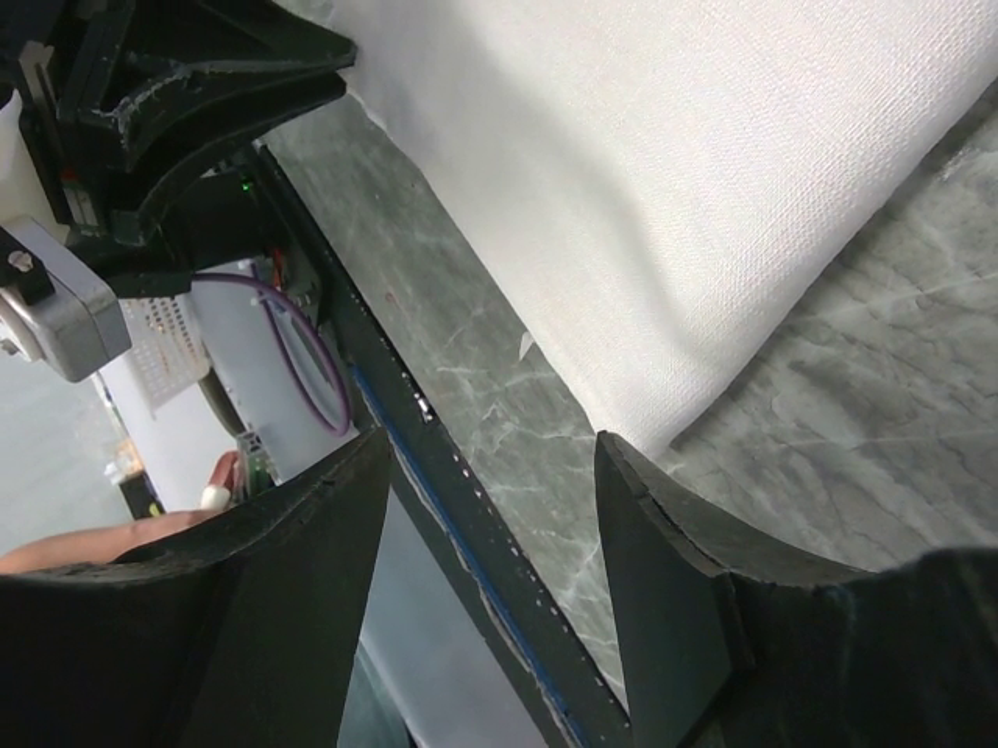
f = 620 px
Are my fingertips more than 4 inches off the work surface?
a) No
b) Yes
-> a
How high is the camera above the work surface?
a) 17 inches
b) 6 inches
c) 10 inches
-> b
